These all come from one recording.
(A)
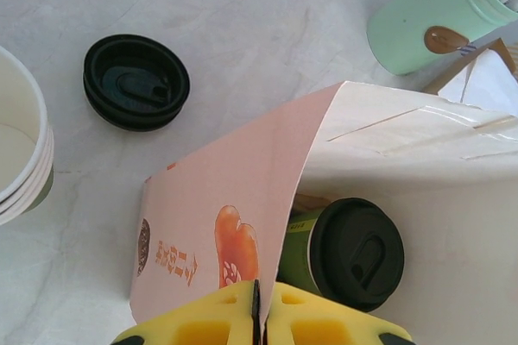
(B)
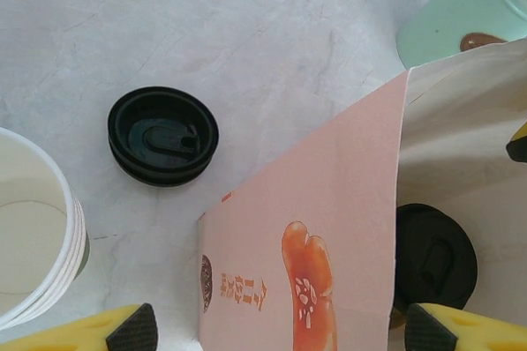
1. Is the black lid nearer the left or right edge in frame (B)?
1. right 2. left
2
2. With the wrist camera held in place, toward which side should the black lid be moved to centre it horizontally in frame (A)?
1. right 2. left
1
